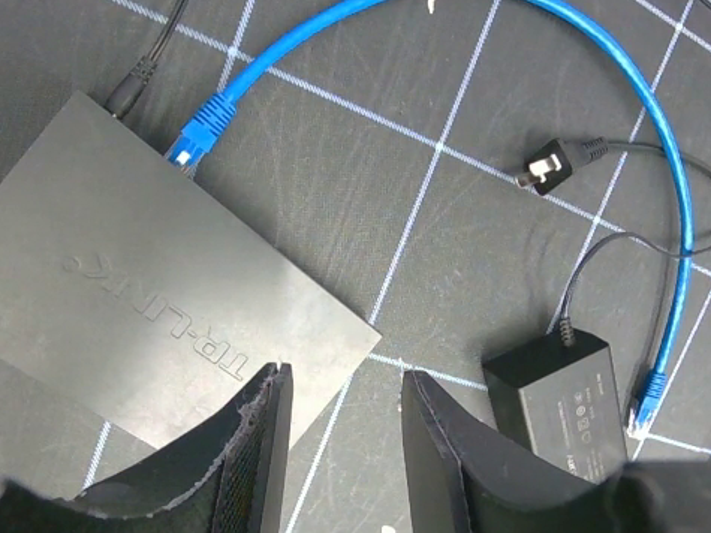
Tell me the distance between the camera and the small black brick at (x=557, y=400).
0.294 m

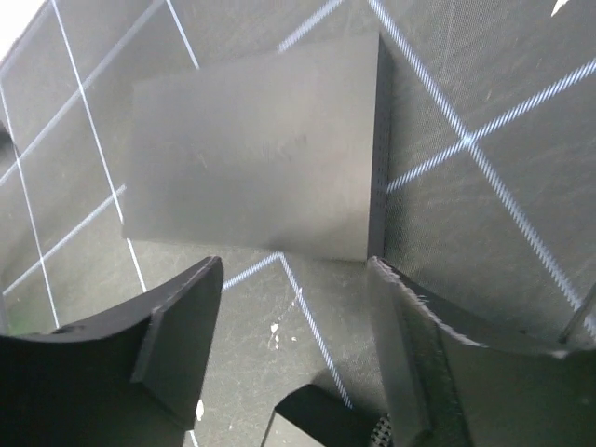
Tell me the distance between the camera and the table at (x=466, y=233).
0.159 m

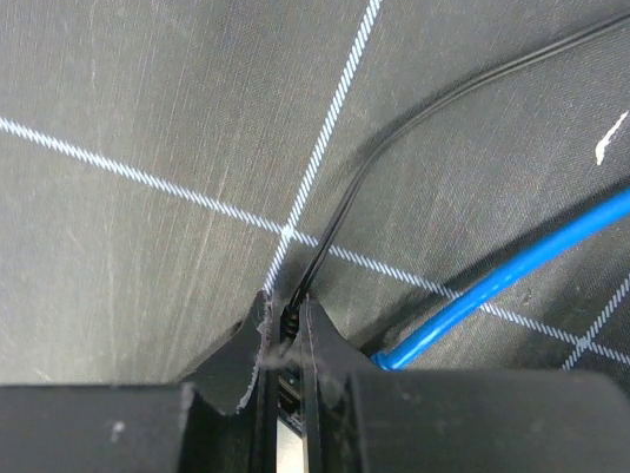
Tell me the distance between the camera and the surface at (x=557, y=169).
0.135 m

